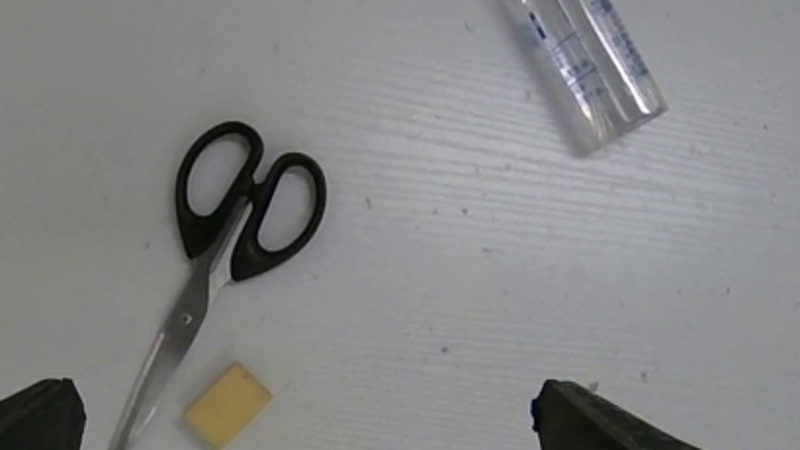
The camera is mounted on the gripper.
Q1. Check the distance from my fingertips to the black-handled scissors at 222,243. Report lengths in cm. Answer in a sentence.
A1. From the end effector fingertips to the black-handled scissors at 222,243 it is 19.0 cm.

Q2. With 4 cm more along my pointing direction, would I still be short of the tiny yellow eraser block at 235,398?
A2. yes

Q3. lateral offset of the tiny yellow eraser block at 235,398 from the gripper fingers? Report lengths in cm. Answer in a sentence.
A3. For the fingers to line up with the tiny yellow eraser block at 235,398, the hand should shift 3.7 cm to the left.

